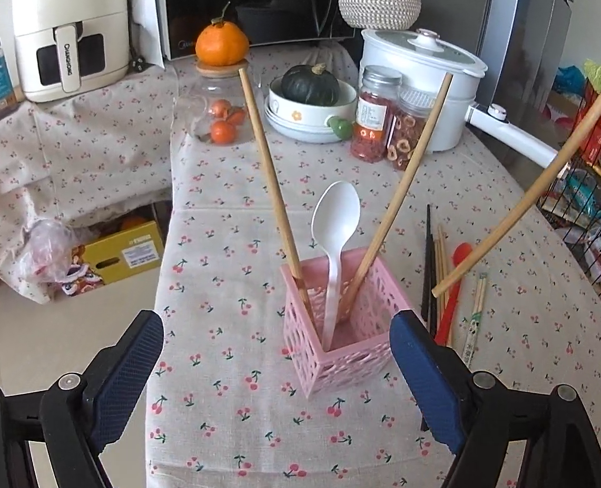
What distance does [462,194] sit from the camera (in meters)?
0.474

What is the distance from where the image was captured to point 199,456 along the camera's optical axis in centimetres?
20.8

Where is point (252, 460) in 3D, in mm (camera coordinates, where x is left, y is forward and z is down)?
(35, 212, 172)

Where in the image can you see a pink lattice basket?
(336, 335)

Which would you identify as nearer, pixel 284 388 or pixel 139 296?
pixel 284 388

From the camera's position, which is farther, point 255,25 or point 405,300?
point 255,25

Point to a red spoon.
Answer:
(452, 288)

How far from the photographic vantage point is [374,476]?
208 millimetres

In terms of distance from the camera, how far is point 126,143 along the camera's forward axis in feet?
1.786

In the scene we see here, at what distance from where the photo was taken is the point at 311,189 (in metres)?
0.445

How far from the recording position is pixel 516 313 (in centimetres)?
32.5

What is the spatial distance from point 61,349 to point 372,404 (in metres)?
0.639

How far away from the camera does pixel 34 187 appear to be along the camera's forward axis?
449 millimetres

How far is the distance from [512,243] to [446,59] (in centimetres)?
30.8

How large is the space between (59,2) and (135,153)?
0.348 m

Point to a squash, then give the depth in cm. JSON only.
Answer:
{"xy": [309, 86], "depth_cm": 47.7}

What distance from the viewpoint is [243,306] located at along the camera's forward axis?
31.5cm

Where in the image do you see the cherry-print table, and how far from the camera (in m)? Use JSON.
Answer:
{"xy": [236, 377], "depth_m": 0.263}

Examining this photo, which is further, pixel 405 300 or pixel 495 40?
pixel 495 40

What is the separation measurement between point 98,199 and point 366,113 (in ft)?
1.694

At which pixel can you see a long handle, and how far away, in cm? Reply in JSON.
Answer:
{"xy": [514, 137], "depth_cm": 44.3}

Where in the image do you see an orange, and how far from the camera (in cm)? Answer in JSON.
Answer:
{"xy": [222, 45], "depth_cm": 39.8}

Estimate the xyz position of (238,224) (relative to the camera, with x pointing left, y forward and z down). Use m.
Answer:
(0.075, 0.387, -0.023)
